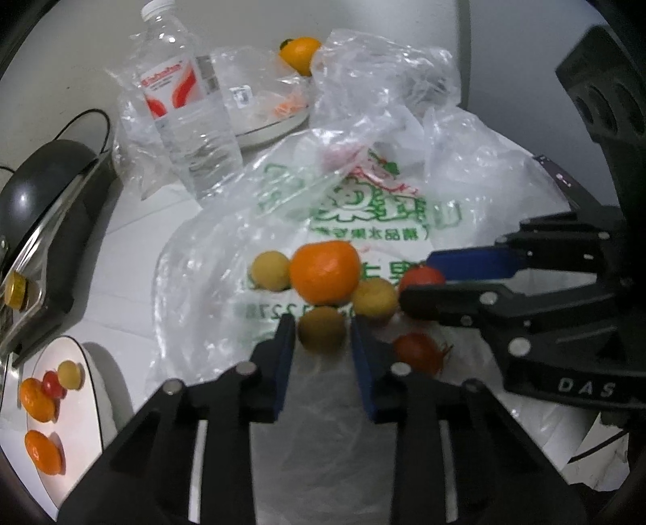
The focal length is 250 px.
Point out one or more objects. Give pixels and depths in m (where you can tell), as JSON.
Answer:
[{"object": "crumpled clear plastic bag", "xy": [363, 202]}, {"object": "small yellow-green fruit", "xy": [322, 329], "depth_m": 0.115}, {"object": "white plate", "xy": [87, 400]}, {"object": "big orange", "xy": [325, 271], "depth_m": 0.122}, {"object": "water bottle", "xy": [184, 101]}, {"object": "black cooker", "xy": [40, 190]}]

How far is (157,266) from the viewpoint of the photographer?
0.107 metres

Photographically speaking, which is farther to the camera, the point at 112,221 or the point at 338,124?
the point at 112,221

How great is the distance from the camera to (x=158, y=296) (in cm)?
10.1

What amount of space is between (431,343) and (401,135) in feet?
0.486

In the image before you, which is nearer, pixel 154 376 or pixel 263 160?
pixel 154 376

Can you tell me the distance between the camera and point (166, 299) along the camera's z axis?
102mm

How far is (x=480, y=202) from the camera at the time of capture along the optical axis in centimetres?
17.5

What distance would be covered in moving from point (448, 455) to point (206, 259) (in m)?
0.178

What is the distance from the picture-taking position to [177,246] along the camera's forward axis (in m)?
0.117

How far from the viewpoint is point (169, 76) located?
0.125m

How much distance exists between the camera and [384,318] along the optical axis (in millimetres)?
121

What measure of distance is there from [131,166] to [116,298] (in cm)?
18.8

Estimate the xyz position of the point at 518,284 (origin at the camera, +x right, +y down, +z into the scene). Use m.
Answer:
(0.132, 0.015, 0.126)

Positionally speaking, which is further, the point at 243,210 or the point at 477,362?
the point at 243,210

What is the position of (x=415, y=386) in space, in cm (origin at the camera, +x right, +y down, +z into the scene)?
(3.0, 3.9, 6.7)

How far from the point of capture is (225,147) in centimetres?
20.1

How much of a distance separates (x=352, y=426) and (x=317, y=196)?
15.6 centimetres
